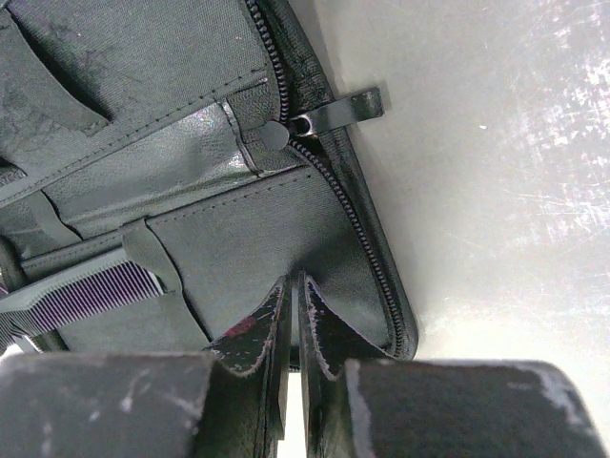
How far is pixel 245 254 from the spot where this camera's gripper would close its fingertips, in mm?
24

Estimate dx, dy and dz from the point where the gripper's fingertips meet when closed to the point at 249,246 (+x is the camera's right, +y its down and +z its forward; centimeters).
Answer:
(-1.9, -1.4, 0.2)

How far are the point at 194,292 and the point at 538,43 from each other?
0.157m

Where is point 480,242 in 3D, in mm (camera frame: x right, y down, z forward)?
(58, 4, 123)

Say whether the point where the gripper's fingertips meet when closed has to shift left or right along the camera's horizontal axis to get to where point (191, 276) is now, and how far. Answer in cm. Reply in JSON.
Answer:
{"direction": "left", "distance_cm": 4.8}

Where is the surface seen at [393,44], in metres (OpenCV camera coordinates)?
(0.025, -0.054, 0.107)

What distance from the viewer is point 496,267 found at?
4.91 inches

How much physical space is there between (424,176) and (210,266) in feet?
0.318

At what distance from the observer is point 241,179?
0.138 meters

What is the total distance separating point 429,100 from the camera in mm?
110

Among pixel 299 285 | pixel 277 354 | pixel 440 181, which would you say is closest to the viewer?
pixel 277 354

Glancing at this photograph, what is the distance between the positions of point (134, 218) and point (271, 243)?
69mm

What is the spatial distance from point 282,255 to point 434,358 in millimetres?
74

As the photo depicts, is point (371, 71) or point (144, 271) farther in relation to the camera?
point (144, 271)

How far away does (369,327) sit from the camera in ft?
0.480

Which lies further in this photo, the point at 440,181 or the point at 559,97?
the point at 440,181

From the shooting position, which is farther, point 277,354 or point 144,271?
point 144,271

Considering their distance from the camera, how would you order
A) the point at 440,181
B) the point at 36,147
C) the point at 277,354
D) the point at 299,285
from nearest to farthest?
1. the point at 277,354
2. the point at 440,181
3. the point at 299,285
4. the point at 36,147

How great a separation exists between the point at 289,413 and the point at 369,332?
0.088 m

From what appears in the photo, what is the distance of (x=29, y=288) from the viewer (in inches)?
8.40

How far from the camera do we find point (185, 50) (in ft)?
0.393

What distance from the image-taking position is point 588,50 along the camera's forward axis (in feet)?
0.300

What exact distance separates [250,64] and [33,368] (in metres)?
0.106

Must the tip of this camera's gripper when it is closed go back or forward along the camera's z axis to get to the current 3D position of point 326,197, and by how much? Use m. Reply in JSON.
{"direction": "back", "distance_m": 0.019}

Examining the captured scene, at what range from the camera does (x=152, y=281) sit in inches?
7.04

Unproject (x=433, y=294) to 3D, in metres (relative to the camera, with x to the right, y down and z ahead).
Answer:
(0.048, 0.023, 0.138)

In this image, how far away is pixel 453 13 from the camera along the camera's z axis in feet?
0.322
